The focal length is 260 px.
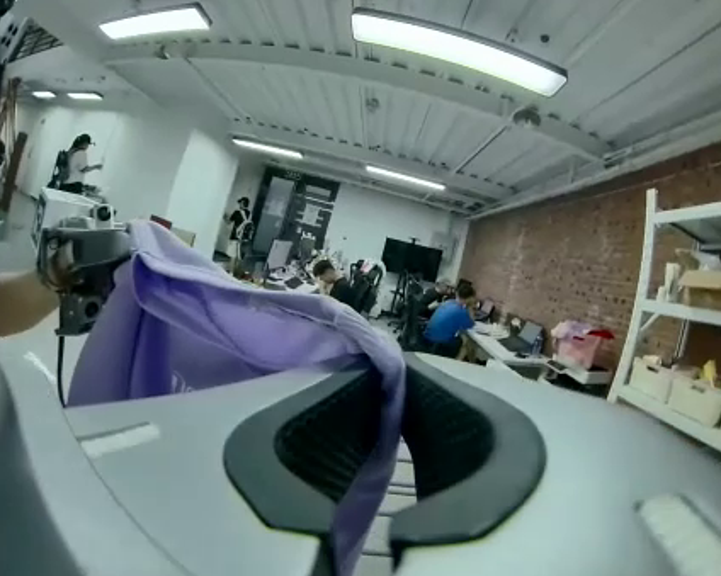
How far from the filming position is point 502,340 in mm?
2511

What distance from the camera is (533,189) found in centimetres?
281.3

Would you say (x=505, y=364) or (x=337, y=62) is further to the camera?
(x=505, y=364)

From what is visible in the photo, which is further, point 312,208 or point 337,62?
point 312,208

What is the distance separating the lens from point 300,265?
3476 millimetres

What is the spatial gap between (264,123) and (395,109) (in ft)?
8.03

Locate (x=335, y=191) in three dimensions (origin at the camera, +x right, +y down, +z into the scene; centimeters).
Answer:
(-50.0, -182.3, 463.6)

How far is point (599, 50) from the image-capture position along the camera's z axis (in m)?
0.70

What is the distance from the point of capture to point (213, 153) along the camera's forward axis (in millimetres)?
3617

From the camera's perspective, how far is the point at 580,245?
6.354ft

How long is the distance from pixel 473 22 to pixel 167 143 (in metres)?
4.17

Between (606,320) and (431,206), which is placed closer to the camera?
(606,320)

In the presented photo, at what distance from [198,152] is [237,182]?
128.0 cm

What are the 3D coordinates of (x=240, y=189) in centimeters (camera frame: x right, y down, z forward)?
(-240.9, -183.6, 460.3)

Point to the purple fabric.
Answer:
(390, 415)

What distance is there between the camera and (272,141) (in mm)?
3657

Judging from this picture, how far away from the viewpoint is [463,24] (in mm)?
964

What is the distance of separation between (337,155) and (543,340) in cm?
370.1
